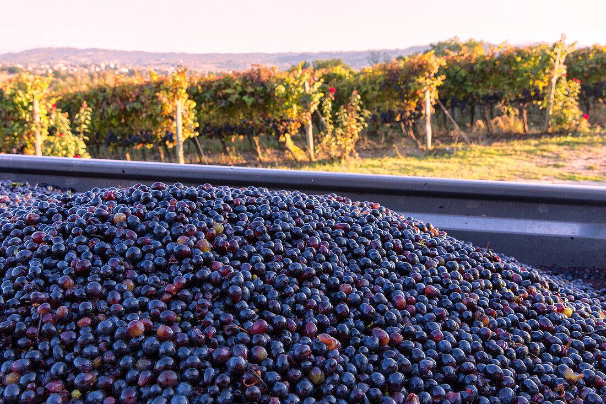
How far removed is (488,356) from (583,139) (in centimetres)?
813

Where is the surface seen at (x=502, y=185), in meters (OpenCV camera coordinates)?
(0.89, -0.07, 1.78)

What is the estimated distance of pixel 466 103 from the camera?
10.1 m

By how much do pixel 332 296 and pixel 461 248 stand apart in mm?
611

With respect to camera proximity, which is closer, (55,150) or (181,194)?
(181,194)

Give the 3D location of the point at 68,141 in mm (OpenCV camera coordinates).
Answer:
(-3882, -1001, 6602)

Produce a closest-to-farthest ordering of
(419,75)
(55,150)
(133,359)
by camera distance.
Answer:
(133,359)
(55,150)
(419,75)

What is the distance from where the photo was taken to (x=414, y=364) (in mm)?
935

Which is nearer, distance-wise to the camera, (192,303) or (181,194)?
(192,303)

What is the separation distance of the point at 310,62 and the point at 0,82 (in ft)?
65.3

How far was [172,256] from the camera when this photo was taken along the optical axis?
1.04m

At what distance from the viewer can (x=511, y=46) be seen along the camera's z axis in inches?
370

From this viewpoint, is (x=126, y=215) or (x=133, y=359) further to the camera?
(x=126, y=215)

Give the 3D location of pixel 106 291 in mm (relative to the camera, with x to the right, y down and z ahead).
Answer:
(-461, 210, 938)

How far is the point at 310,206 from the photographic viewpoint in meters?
1.40

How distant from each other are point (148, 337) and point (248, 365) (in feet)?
0.73

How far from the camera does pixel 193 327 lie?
2.99 feet

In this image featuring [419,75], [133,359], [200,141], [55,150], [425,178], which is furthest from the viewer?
[200,141]

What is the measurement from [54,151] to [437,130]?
8215 mm

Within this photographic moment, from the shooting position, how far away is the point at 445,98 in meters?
10.3

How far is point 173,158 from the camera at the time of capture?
30.8ft

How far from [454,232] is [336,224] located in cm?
76

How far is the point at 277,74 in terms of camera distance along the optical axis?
788 centimetres
